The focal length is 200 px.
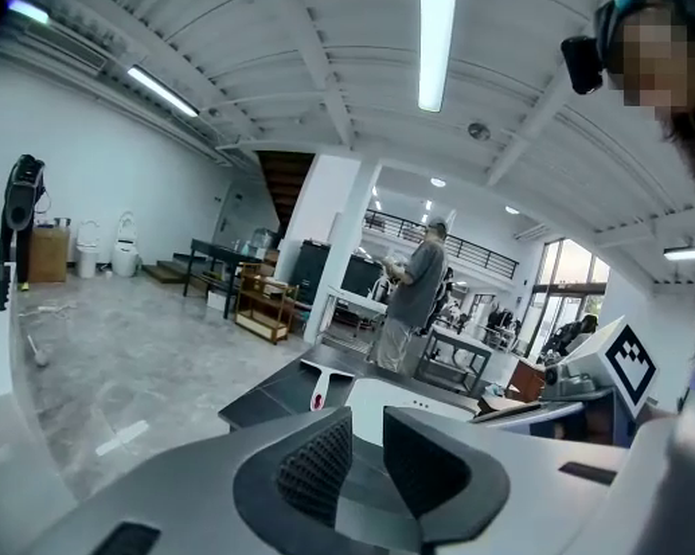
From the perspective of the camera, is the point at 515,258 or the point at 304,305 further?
the point at 515,258

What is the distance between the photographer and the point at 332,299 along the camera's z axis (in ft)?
8.573

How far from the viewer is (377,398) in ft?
1.565

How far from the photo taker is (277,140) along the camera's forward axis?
2.970 metres

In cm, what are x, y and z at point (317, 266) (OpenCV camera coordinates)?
(-43.2, -16.0, 298.2)

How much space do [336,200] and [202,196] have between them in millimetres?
3081

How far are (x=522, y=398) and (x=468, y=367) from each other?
799mm

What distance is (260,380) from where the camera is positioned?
58.32 inches

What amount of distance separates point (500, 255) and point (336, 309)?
6.038m

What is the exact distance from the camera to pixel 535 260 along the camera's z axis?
5.409m

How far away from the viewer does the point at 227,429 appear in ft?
2.966

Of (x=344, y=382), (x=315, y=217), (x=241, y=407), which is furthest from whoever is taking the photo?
(x=315, y=217)

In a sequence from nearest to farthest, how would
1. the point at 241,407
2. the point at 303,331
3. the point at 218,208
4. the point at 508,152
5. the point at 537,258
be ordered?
the point at 241,407, the point at 508,152, the point at 303,331, the point at 218,208, the point at 537,258

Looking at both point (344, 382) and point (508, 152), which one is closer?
point (344, 382)

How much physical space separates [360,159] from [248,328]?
2718 mm

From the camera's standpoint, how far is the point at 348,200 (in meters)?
2.579

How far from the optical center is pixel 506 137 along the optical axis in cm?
154.6

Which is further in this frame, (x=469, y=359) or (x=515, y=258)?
(x=515, y=258)

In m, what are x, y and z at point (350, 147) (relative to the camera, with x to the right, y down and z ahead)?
(0.014, -1.810, 2.631)

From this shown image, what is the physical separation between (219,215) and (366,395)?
218.74 inches

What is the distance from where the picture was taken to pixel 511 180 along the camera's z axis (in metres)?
2.074

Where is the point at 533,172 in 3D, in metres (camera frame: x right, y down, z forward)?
(2.095, -1.309, 1.732)

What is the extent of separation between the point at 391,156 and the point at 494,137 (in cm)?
125.4
